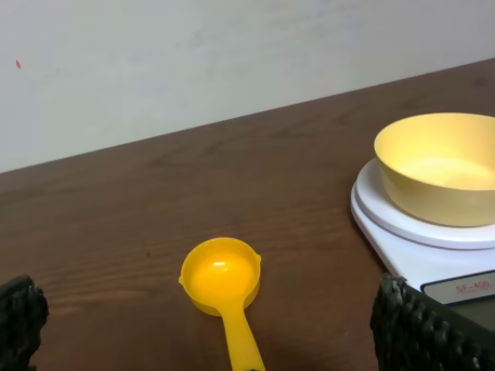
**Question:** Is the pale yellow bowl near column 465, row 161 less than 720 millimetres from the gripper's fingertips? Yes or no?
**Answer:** Yes

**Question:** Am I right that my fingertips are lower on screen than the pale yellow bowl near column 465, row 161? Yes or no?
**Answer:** Yes.

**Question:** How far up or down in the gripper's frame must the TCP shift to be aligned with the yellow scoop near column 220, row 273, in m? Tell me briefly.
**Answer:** Move 0.139 metres down.

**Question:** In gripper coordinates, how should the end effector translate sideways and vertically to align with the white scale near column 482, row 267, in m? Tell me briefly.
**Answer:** It's 0.195 metres to the right and 0.096 metres down.

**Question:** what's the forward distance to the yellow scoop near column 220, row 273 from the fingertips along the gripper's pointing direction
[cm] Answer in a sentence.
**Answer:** The remaining forward travel before the fingers are even with the yellow scoop near column 220, row 273 is 16.9 centimetres.

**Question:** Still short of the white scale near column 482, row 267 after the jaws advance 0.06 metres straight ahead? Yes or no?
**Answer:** Yes

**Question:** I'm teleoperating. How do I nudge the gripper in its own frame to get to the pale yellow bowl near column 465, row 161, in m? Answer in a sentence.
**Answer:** The gripper should go 0.228 metres to the right, 0.054 metres down and 0.218 metres forward.

